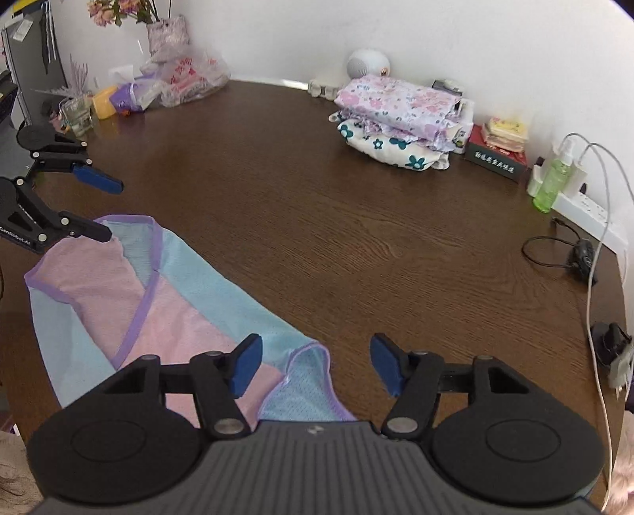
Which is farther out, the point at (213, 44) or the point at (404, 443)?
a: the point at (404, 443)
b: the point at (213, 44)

b

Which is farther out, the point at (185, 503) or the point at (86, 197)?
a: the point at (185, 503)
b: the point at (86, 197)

b

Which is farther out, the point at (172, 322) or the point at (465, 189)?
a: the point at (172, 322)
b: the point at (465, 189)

b

